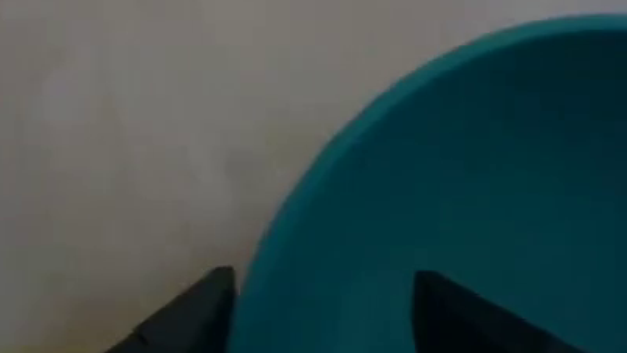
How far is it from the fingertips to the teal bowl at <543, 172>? The gap from the gripper tips to the teal bowl at <543, 172> is around 2.7 in.
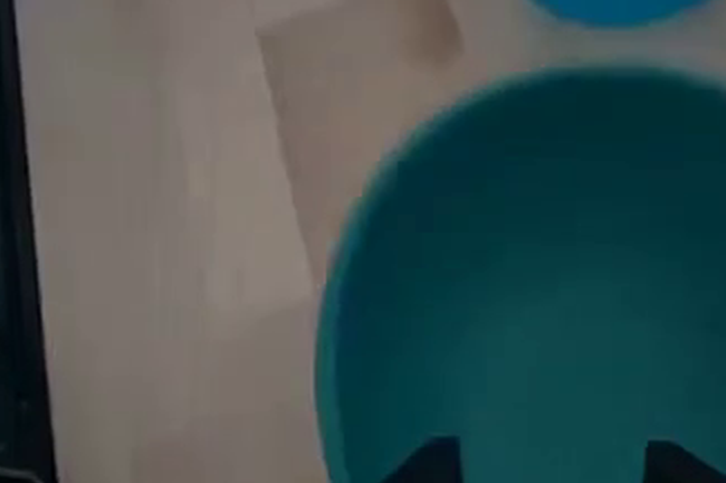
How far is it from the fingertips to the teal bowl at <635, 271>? The gap from the gripper tips to the teal bowl at <635, 271> is around 3.5 in.
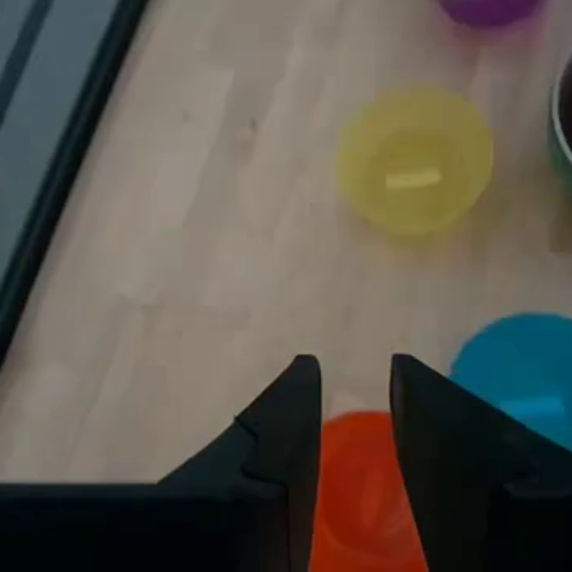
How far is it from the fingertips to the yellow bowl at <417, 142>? The gap from the gripper tips to the yellow bowl at <417, 142> is around 14.3 in.
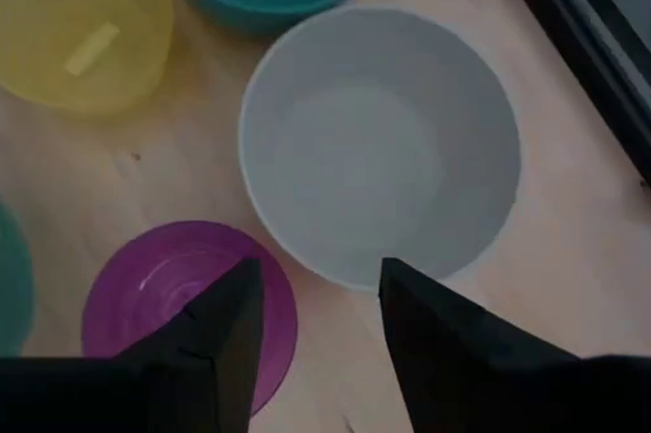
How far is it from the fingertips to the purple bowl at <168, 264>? The gap from the gripper tips to the purple bowl at <168, 264> is around 6.9 in.
